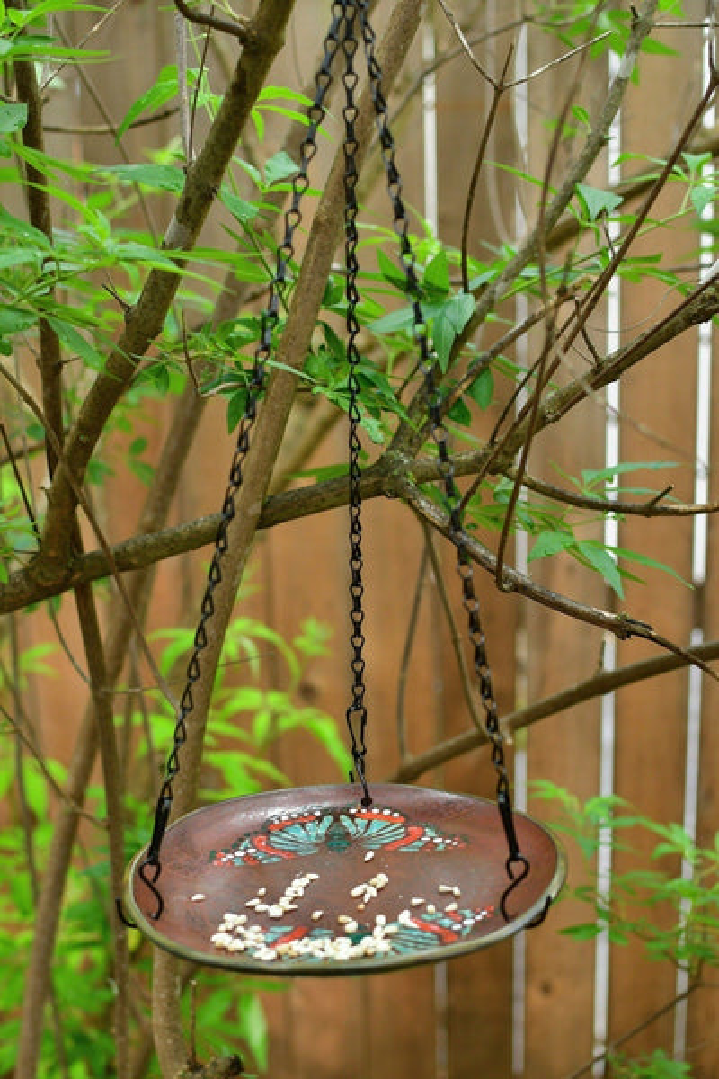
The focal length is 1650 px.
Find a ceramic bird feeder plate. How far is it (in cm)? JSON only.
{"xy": [342, 882], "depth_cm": 89.0}
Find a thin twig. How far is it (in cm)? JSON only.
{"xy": [479, 162], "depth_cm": 85.1}
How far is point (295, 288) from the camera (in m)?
0.95
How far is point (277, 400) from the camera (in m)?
0.96
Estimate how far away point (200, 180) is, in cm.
85.8
